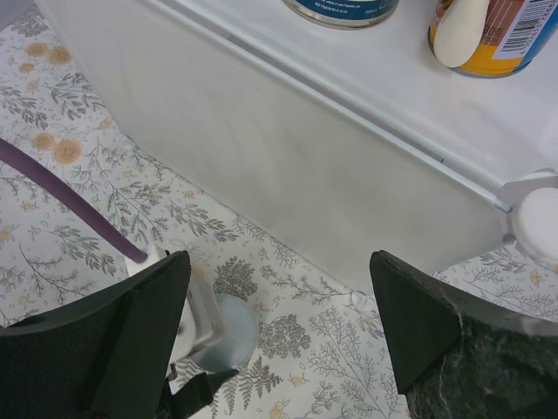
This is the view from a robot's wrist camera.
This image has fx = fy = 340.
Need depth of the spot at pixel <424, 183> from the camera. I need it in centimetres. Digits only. 18.5
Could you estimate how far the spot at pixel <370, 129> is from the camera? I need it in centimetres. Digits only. 17.7
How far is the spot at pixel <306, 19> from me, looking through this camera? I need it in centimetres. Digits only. 20.7
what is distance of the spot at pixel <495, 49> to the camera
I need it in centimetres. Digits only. 18.1
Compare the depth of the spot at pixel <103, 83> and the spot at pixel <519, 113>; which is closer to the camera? spot at pixel <519, 113>
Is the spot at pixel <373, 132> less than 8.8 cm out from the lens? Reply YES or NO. NO.
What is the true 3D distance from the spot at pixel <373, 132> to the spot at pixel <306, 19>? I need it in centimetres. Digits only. 8.8
